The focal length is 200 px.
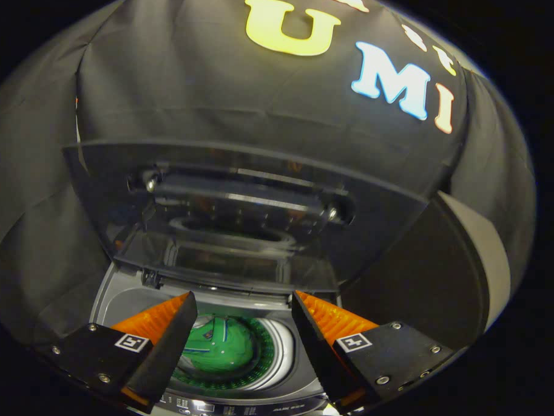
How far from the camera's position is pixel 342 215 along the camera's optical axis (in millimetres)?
165

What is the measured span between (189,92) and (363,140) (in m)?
0.603

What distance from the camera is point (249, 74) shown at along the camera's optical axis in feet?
1.473

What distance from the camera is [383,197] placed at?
15.3 cm

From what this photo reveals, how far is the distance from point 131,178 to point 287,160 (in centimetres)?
12.5

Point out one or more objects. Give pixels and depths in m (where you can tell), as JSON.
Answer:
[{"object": "green garment", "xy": [219, 350]}, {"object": "handle bar", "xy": [237, 195], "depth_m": 0.139}]

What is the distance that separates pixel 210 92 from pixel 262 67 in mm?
178

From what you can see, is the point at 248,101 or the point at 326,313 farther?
the point at 248,101

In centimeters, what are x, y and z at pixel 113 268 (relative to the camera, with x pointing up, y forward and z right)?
(-9.9, 20.1, -23.1)

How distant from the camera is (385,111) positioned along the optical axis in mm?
571

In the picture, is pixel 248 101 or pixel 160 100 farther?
pixel 248 101

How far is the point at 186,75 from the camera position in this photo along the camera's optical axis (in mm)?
382

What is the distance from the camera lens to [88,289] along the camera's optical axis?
0.411 metres

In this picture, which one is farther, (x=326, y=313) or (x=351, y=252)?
(x=351, y=252)

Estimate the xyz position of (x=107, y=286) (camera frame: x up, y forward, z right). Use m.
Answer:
(-0.126, 0.177, -0.230)

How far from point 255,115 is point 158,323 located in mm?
608

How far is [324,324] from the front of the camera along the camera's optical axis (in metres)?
0.098

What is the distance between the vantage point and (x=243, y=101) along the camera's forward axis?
0.499 m
